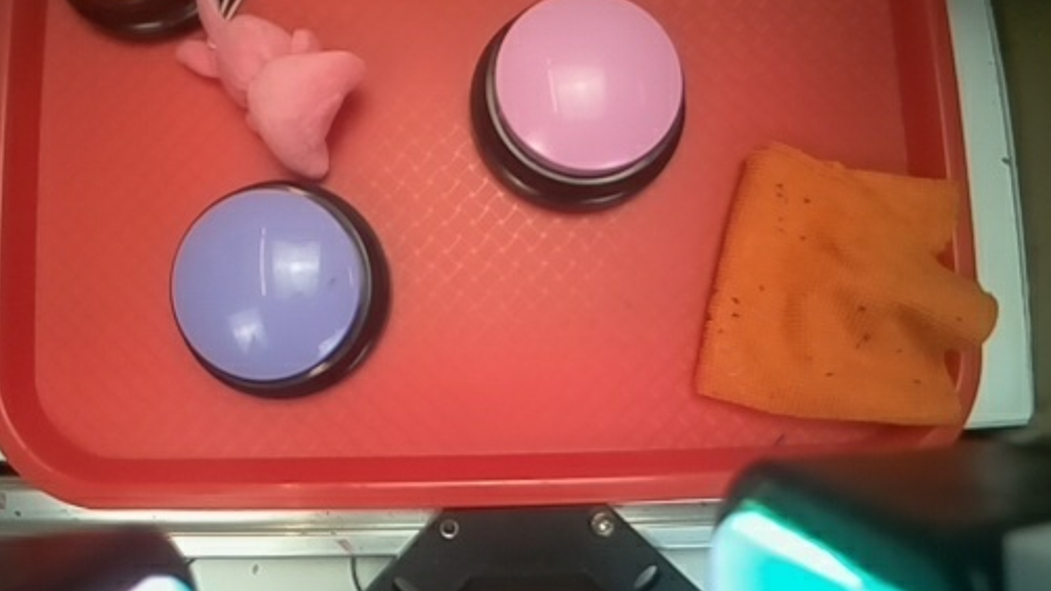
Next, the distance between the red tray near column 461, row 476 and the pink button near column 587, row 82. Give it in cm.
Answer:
roughly 16.1 cm
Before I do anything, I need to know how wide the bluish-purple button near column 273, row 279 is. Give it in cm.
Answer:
roughly 8.1 cm
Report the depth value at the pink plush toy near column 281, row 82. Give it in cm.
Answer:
roughly 25.7 cm
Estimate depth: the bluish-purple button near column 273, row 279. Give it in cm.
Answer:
roughly 25.9 cm
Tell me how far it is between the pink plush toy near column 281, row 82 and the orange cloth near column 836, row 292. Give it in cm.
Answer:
roughly 23.3 cm
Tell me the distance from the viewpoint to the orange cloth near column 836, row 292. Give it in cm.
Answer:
roughly 27.4 cm
